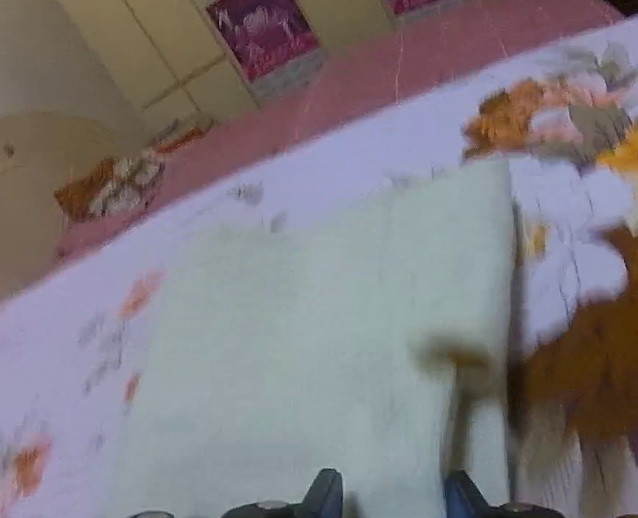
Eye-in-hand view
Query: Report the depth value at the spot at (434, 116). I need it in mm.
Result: 441
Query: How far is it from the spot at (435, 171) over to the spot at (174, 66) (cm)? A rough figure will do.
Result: 247
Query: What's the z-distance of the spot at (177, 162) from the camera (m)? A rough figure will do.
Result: 2.17
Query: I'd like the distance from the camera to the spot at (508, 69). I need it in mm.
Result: 443
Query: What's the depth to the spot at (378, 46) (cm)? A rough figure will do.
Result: 183
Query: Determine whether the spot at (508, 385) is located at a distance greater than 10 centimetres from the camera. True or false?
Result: True.
